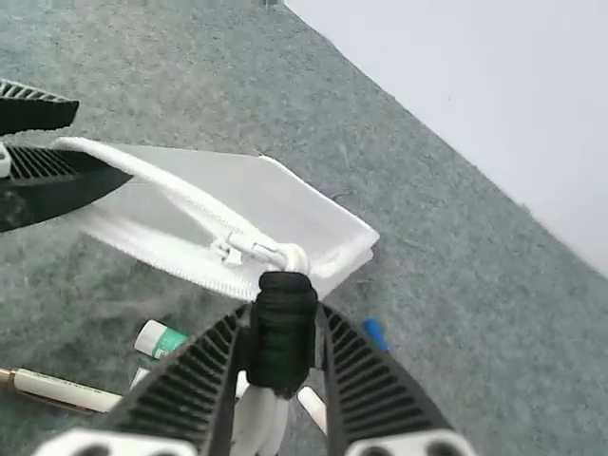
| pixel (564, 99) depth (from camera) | 38 cm |
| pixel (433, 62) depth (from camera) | 44 cm |
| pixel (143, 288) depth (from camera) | 29 cm |
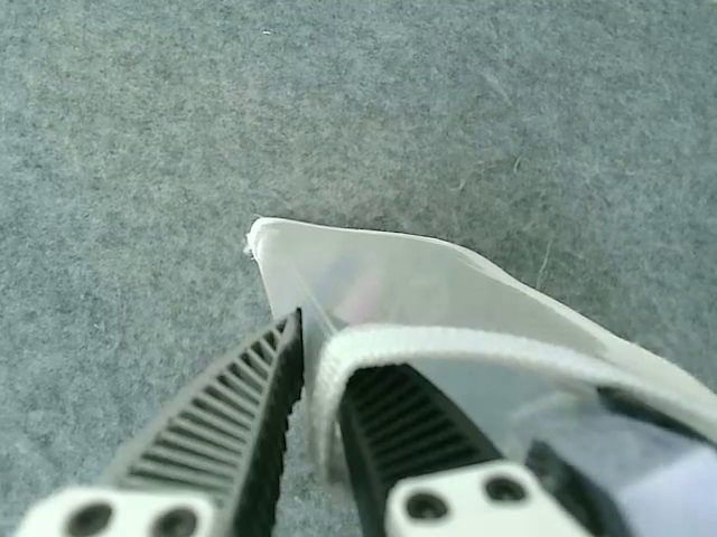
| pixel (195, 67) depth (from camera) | 33 cm |
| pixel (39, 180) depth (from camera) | 31 cm |
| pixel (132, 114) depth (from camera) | 32 cm |
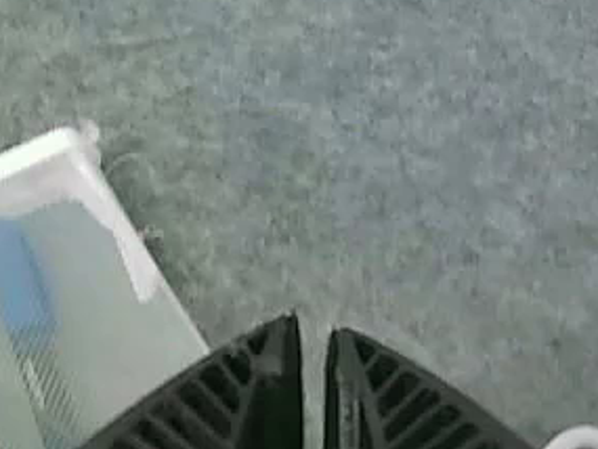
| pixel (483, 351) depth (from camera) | 30 cm |
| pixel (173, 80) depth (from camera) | 35 cm |
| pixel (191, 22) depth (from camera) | 36 cm |
